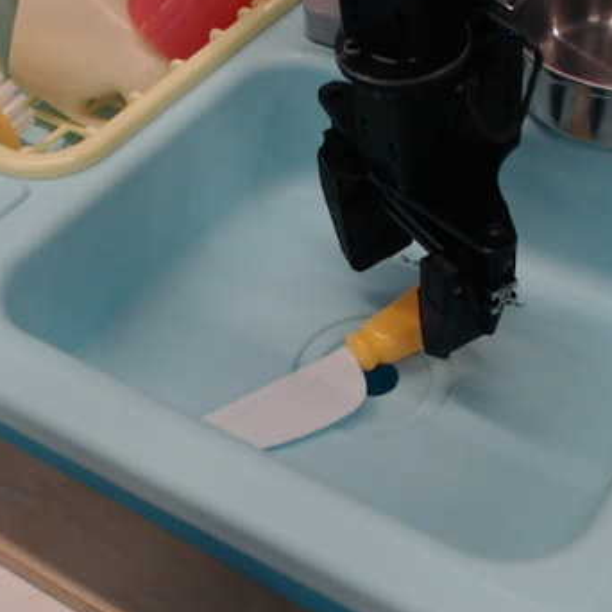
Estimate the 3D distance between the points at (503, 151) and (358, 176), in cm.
5.7
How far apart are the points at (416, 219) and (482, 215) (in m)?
0.034
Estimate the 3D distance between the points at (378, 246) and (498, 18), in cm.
11.1
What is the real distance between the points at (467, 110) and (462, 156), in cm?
1.7
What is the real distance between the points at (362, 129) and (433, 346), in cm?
7.8
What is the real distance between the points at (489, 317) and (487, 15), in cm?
10.3
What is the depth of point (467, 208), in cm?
33.2
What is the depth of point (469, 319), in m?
0.371
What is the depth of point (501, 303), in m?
0.339
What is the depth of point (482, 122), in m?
0.338
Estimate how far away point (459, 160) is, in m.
0.343
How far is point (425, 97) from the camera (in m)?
0.318
